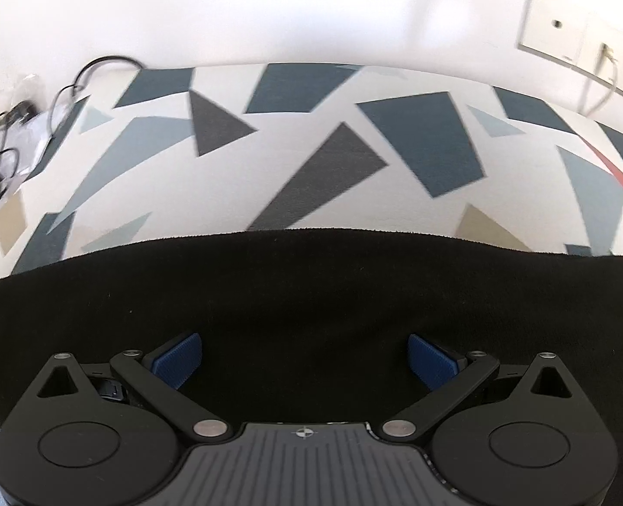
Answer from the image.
20 cm — is the black knitted garment located at (302, 301) closer than that to the camera? yep
Need depth of pixel (269, 345) from the camera. 13.6 cm
Tell me which of pixel (480, 70) and pixel (228, 405) is more distant from the lens. pixel (480, 70)
